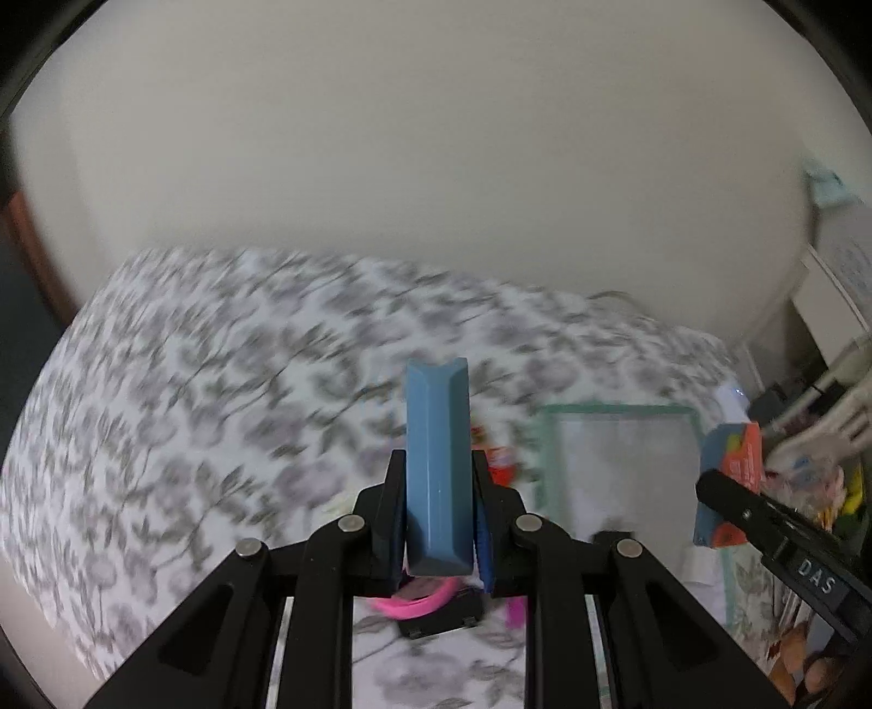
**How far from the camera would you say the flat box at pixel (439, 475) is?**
9 centimeters

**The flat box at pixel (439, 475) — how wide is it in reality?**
2 centimeters

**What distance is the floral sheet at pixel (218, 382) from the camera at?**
32 centimeters

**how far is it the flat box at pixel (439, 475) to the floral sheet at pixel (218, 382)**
34 centimeters

